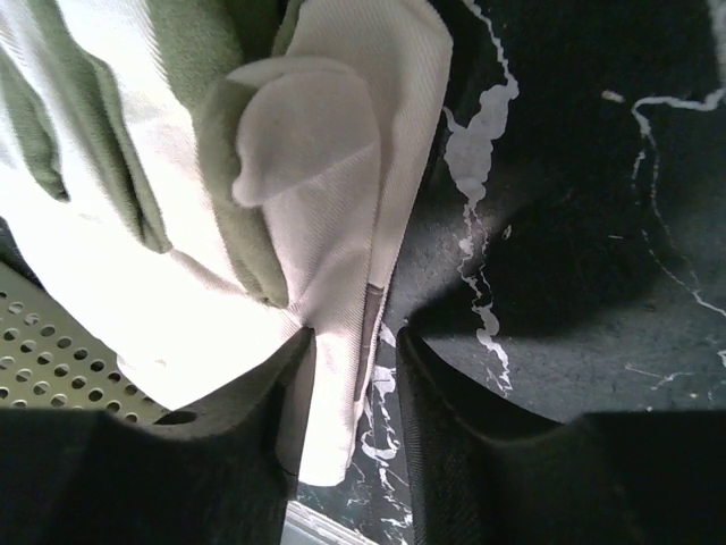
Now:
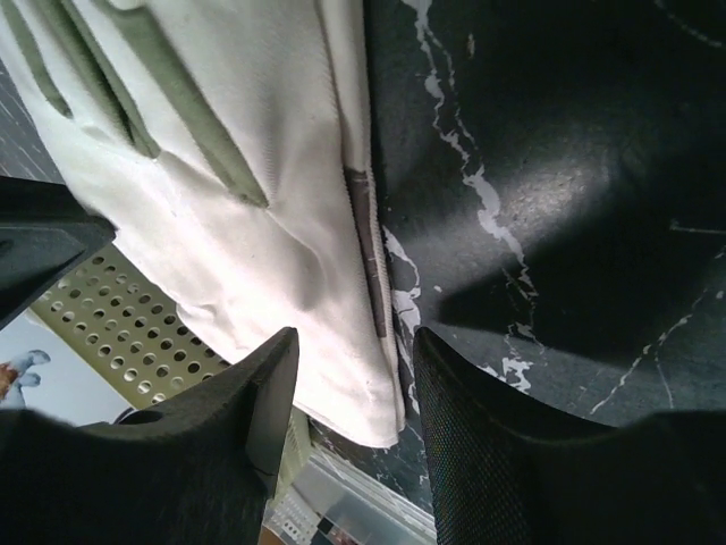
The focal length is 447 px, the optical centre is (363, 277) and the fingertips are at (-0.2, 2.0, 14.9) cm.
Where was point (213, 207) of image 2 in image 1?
[220, 299]
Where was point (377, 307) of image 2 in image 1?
[359, 379]
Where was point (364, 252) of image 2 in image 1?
[363, 342]
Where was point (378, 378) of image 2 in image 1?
[341, 430]
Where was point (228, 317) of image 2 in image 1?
[183, 372]
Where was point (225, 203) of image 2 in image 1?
[236, 299]
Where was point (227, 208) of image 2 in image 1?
[237, 303]
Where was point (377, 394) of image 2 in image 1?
[336, 442]
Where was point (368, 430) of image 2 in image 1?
[321, 472]
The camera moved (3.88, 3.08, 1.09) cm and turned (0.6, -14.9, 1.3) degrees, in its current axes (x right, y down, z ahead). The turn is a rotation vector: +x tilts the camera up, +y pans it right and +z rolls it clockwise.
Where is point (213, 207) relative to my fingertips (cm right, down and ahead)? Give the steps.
Same point in image 1: (220, 299)
Lens distortion: small
With the camera's turn undone = (220, 299) rotated by (-0.6, 14.9, -1.3) degrees = (341, 304)
Disparity in x = 341 - 213 = 128 px
Pixels from centre = 341 - 363 = -22 px
Depth = (focal length * move right - pixels from centre * move ahead) / disparity = (447 * 3.88 - (-22) * 1.09) / 128 = (1734.36 - (-23.98)) / 128 = 1758.34 / 128 = 13.7 cm
Right of the camera = (x - centre x) * depth / focal length = (213 - 363) * 13.7 / 447 = -4.6 cm
Down from the camera = (y - centre y) * depth / focal length = (207 - 277) * 13.7 / 447 = -2.1 cm
From the fingertips = (right, down, depth) - fingertips = (-4.6, -2.1, 13.7) - (-0.2, 2.0, 14.9) = (-4.4, -4.1, -1.2) cm
Between the fingers? no
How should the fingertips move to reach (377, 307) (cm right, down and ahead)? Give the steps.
Same point in image 1: (359, 379)
Lens distortion: small
With the camera's turn undone = (359, 379) rotated by (-0.6, 14.9, -1.3) degrees = (480, 386)
Disparity in x = 480 - 377 = 103 px
Pixels from centre = 480 - 363 = 117 px
Depth = (focal length * move right - pixels from centre * move ahead) / disparity = (447 * 3.88 - 117 * 1.09) / 103 = (1734.36 - 127.53) / 103 = 1606.83 / 103 = 15.6 cm
Right of the camera = (x - centre x) * depth / focal length = (377 - 363) * 15.6 / 447 = 0.5 cm
Down from the camera = (y - centre y) * depth / focal length = (307 - 277) * 15.6 / 447 = 1.0 cm
From the fingertips = (right, down, depth) - fingertips = (0.5, 1.0, 15.6) - (-0.2, 2.0, 14.9) = (0.7, -1.0, 0.7) cm
Between the fingers? maybe
